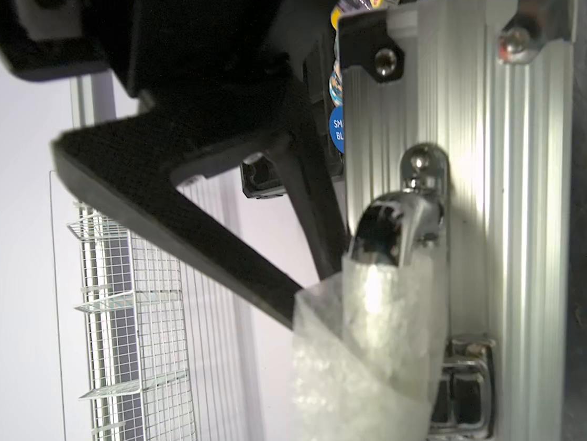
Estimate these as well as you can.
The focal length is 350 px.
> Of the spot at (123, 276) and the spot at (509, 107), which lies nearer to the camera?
Of the two, the spot at (123, 276) and the spot at (509, 107), the one nearest the camera is the spot at (509, 107).
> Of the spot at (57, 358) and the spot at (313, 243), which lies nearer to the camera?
Of the two, the spot at (57, 358) and the spot at (313, 243), the one nearest the camera is the spot at (313, 243).
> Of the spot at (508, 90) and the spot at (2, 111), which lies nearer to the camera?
Of the two, the spot at (508, 90) and the spot at (2, 111), the one nearest the camera is the spot at (508, 90).
